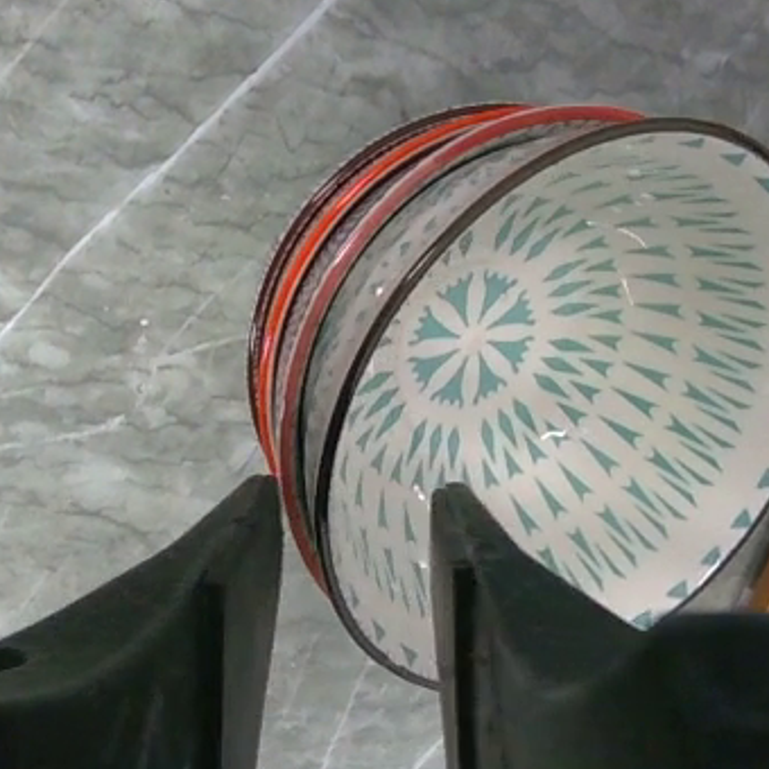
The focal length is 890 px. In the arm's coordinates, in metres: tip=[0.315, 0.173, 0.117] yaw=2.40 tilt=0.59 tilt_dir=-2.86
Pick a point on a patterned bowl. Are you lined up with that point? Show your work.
Patterned bowl: at (595, 351)
Going straight down, the gripper lands at: (248, 309)
Error right in the image ≈ 0.069 m
Error up in the image ≈ 0.001 m
Image right, in the arm's axes = (cos(yaw), sin(yaw)) = (cos(2.40), sin(2.40)) = (-0.737, 0.675)
Image up, in the arm's axes = (-sin(yaw), cos(yaw)) = (-0.675, -0.737)
Move = error right · image right + error up · image up = 0.069 · (-0.737, 0.675) + 0.001 · (-0.675, -0.737) = (-0.052, 0.046) m
Goal = tip + move = (0.315, 0.173) + (-0.052, 0.046) = (0.263, 0.219) m
Length of the move = √((-0.052)² + 0.046²) = 0.069 m
Lined up (within 0.02 m)? 0.069 ≥ 0.02, so no
